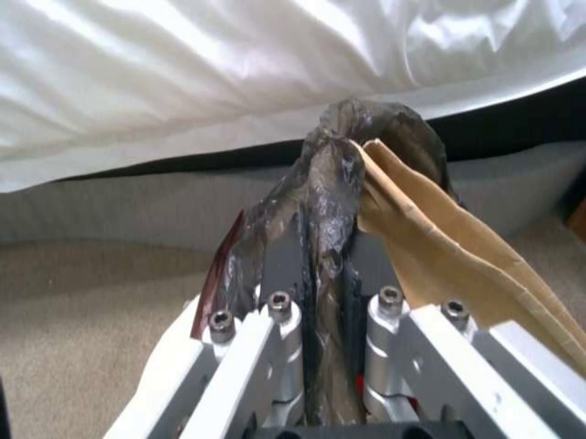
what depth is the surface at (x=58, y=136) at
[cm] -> I'd say 38.2 cm.
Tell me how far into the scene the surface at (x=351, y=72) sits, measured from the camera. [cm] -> 38.1 cm or so.
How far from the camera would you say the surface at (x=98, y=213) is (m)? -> Maybe 0.593 m.
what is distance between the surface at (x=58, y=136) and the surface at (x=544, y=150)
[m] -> Approximately 0.850 m.
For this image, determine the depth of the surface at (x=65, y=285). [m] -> Looks like 0.604 m.
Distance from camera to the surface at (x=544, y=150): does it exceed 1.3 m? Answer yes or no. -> no
